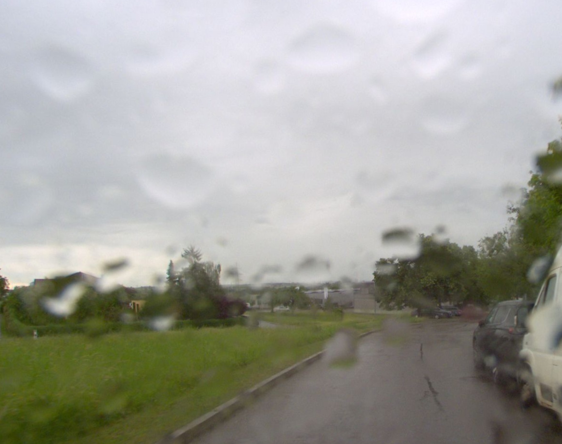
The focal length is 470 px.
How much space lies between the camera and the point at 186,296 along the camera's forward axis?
3232 inches

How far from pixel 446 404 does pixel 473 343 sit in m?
5.43

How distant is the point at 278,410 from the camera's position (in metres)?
6.98

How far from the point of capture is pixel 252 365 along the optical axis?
11.5 m

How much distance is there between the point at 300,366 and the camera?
38.8ft

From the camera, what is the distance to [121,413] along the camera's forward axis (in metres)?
6.41

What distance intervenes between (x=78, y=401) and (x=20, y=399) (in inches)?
23.4

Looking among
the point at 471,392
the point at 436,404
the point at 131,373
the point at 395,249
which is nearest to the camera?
the point at 436,404

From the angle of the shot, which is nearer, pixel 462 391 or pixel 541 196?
pixel 462 391

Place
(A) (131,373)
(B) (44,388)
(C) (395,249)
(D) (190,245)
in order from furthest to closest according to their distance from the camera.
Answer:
(D) (190,245) > (C) (395,249) > (A) (131,373) > (B) (44,388)

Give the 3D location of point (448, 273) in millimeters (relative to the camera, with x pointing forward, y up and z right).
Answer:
(45129, -5014, 16936)

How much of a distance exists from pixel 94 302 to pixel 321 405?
7836cm

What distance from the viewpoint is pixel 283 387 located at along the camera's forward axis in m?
9.06

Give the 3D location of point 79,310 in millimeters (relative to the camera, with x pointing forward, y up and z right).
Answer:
(80503, -14647, -31926)

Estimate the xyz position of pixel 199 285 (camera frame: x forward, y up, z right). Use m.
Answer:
(80.60, -10.77, -13.18)

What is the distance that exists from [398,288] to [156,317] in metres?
50.9

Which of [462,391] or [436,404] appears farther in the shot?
[462,391]

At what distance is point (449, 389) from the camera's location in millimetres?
8037

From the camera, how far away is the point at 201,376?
9237 mm

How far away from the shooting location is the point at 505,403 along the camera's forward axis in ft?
22.0

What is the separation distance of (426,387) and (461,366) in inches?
143

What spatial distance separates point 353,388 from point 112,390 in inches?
164

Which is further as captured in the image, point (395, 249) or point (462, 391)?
point (395, 249)
